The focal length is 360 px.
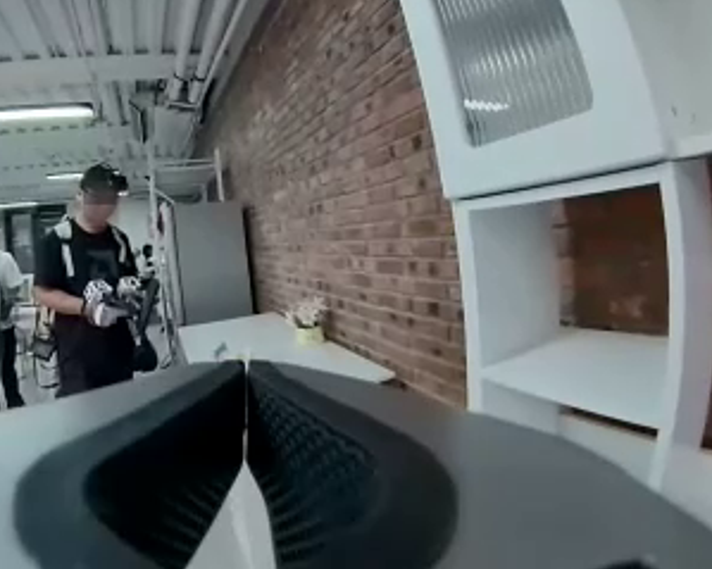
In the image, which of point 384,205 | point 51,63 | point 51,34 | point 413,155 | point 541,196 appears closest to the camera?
point 541,196

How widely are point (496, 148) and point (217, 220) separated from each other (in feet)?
7.000

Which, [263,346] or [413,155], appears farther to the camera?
[263,346]

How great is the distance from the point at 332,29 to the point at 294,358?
1288mm

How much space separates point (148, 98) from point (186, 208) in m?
1.637

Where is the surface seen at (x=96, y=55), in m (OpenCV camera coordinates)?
(-2.065, -1.812, 1.978)

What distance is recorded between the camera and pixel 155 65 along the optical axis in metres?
2.291

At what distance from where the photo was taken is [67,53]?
5.990ft

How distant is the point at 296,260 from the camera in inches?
73.02

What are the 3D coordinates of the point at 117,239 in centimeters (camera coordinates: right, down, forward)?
(-100.3, -15.3, 129.6)

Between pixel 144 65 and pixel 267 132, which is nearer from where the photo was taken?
pixel 267 132

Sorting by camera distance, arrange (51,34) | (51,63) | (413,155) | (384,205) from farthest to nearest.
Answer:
1. (51,63)
2. (51,34)
3. (384,205)
4. (413,155)

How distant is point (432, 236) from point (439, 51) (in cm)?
60.2

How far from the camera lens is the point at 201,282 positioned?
2.206 m

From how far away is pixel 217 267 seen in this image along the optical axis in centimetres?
226.6

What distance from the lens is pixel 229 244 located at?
2308mm

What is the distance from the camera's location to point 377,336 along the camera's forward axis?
4.414 ft

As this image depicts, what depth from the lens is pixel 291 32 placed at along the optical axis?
137.8 centimetres

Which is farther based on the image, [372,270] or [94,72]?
[94,72]

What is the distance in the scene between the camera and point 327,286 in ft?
5.300

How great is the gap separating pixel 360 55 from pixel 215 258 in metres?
1.661

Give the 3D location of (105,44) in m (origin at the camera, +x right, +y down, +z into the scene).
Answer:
(-1.893, -1.831, 1.885)

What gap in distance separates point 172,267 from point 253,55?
4.866 feet
